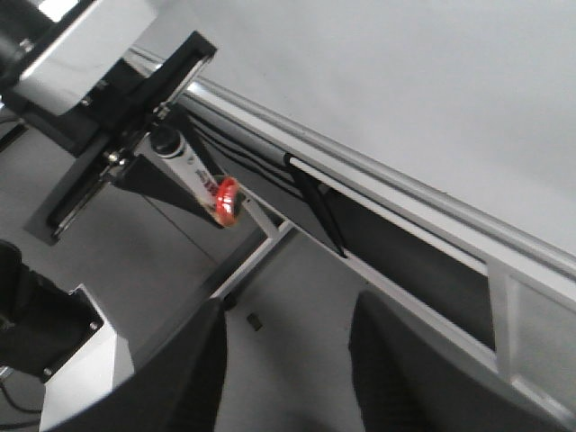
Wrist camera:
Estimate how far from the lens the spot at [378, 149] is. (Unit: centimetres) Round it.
37
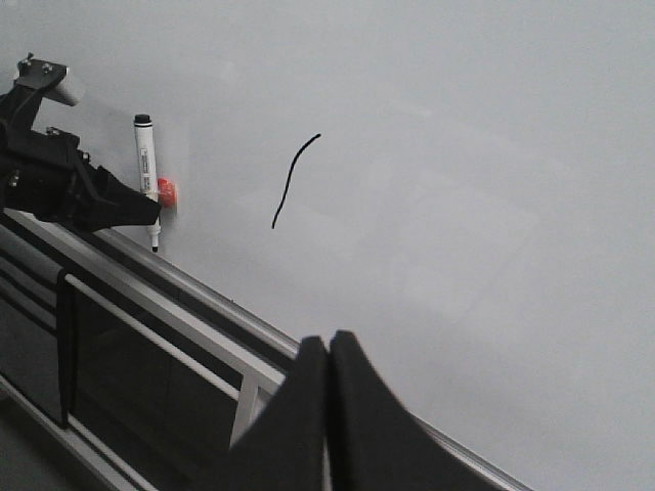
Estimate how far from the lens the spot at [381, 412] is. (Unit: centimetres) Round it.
8
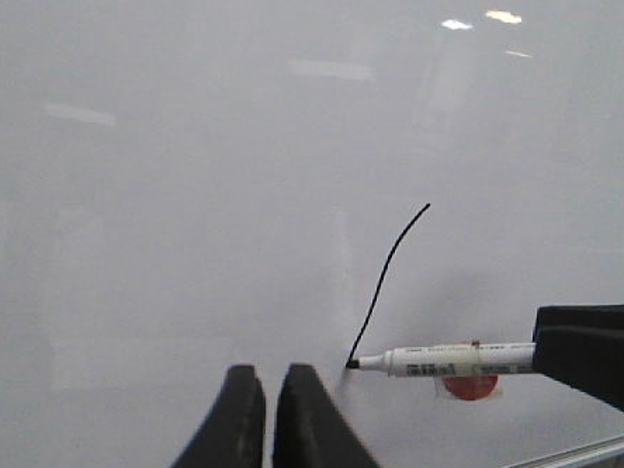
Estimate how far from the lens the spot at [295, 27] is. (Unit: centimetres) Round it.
28
